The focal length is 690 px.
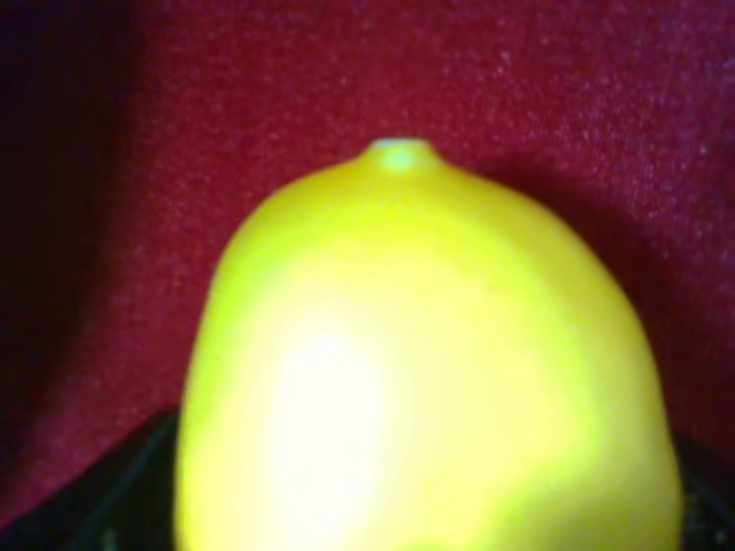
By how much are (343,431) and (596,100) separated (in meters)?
0.07

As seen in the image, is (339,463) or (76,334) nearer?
(339,463)

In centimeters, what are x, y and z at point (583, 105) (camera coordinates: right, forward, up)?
(3.5, 11.1, 2.8)

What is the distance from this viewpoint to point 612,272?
119 millimetres

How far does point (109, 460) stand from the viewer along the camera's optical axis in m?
0.10

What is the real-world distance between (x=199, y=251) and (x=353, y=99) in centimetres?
3.5

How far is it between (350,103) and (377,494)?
0.208ft

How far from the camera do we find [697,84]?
0.11 metres

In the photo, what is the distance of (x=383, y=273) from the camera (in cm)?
7.5

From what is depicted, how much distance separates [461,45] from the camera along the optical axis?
4.25 inches

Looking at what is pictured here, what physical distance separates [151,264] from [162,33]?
0.04 m

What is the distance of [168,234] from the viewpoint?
0.374 feet

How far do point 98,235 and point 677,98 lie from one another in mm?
96

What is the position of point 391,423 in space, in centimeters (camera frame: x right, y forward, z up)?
(0.3, 7.1, -1.5)

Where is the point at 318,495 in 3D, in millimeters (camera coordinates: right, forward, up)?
(-5, 71, -22)

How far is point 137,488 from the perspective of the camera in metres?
0.10

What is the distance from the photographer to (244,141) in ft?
0.36

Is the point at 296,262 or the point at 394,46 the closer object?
the point at 296,262

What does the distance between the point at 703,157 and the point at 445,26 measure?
47mm

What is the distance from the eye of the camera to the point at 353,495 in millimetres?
71

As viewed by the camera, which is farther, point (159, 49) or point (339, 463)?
point (159, 49)
